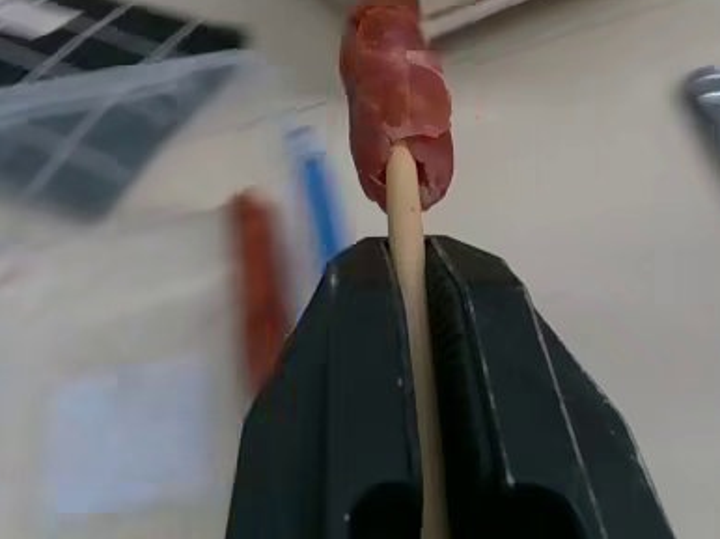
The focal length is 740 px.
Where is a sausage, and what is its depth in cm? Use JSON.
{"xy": [400, 101], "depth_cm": 12.1}
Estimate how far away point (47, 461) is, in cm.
23.6
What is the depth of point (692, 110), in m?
0.318
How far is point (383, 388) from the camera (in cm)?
6.4
